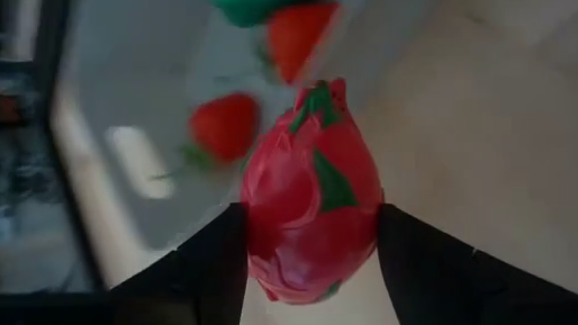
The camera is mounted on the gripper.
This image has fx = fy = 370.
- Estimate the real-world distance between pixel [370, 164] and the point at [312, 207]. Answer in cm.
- 2 centimetres.
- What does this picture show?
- A dark two-fingered gripper holds a reddish-pink dragon fruit with green markings above a pale surface, with strawberries and a green object blurred on a gray area behind it.
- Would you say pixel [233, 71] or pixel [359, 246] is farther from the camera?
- Pixel [233, 71].
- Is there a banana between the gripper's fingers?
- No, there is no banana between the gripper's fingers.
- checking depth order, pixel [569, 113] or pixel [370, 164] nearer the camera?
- Pixel [370, 164].
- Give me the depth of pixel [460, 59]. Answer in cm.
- 15 centimetres.
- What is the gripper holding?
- A reddish-pink dragon fruit
